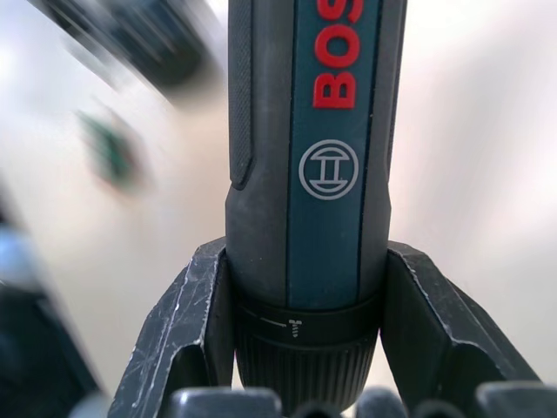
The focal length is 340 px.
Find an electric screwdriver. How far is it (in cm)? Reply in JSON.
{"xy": [314, 65], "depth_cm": 6.0}
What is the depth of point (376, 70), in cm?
6.2
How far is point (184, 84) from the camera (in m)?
0.241
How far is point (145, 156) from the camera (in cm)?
24.6
